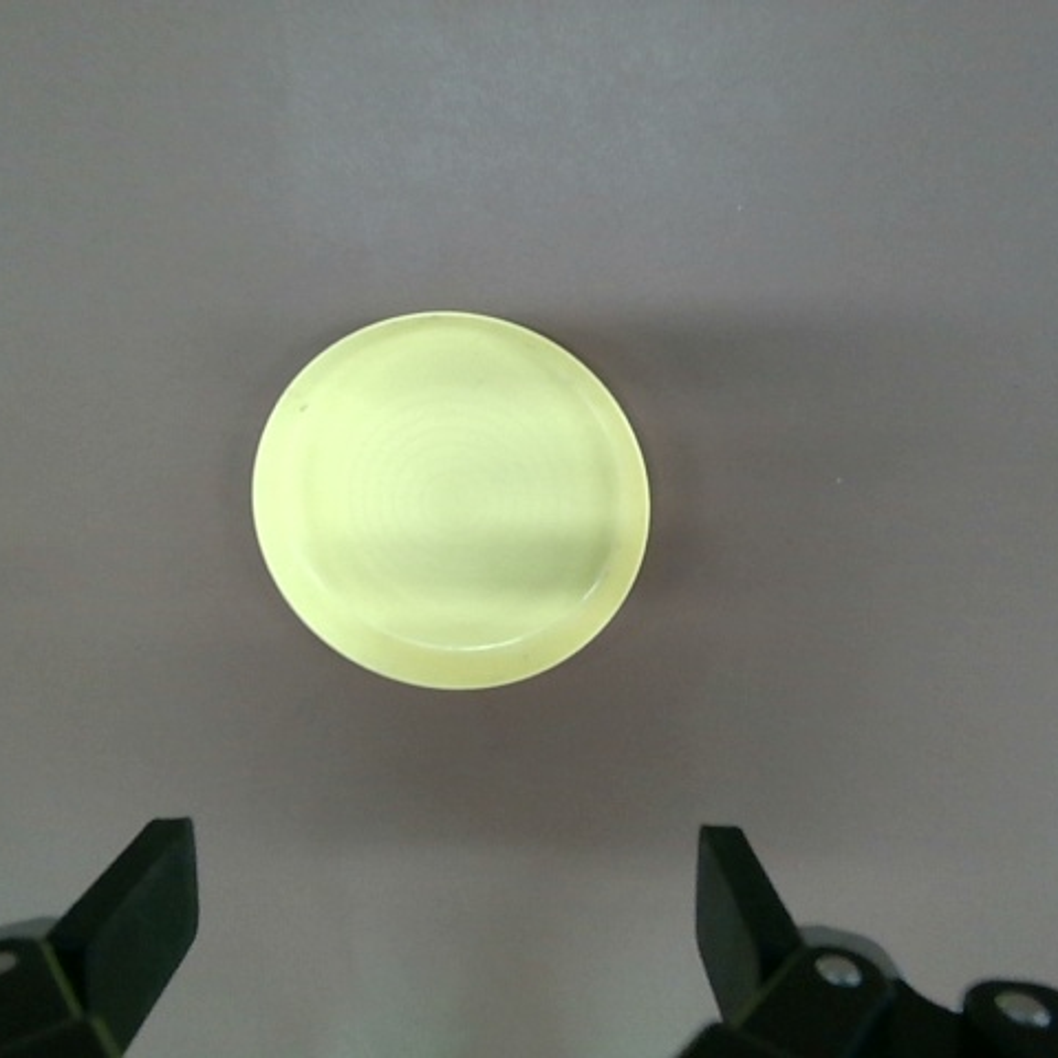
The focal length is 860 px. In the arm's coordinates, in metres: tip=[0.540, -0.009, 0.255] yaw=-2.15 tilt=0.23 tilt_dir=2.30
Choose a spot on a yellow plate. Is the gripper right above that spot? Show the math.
Yellow plate: at (452, 472)
Going straight down, the gripper lands at: (512, 483)
Offset right in the image ≈ -0.028 m
Offset up in the image ≈ 0.004 m
Image right, in the arm's axes = (cos(yaw), sin(yaw)) = (cos(-2.15), sin(-2.15)) = (-0.547, -0.837)
Image up, in the arm's axes = (-sin(yaw), cos(yaw)) = (0.837, -0.547)
Move = offset right × image right + offset up × image up = -0.028 × (-0.547, -0.837) + 0.004 × (0.837, -0.547) = (0.019, 0.021) m
New position = tip + move = (0.540, -0.009) + (0.019, 0.021) = (0.559, 0.012) m
Length of the move = √(0.019² + 0.021²) = 0.028 m
Lined up (within 0.02 m)? 0.028 ≥ 0.02, so no
